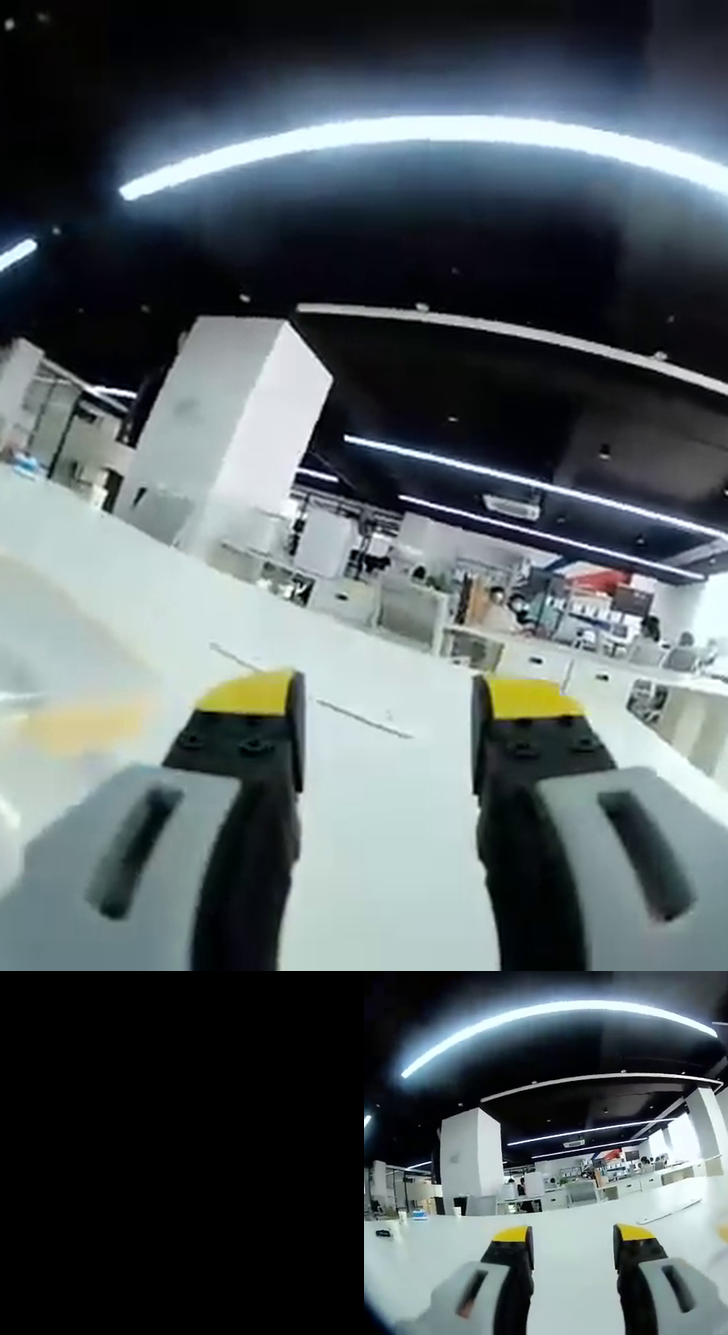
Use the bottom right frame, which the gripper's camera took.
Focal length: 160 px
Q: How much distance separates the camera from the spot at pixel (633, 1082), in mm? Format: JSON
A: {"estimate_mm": 2811}
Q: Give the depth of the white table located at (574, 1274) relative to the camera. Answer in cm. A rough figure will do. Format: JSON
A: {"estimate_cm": 24}
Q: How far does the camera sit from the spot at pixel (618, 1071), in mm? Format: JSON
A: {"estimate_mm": 2483}
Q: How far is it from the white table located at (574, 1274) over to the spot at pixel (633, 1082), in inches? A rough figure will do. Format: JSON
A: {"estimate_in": 141}
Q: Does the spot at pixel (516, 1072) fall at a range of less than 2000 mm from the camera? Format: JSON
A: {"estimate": false}
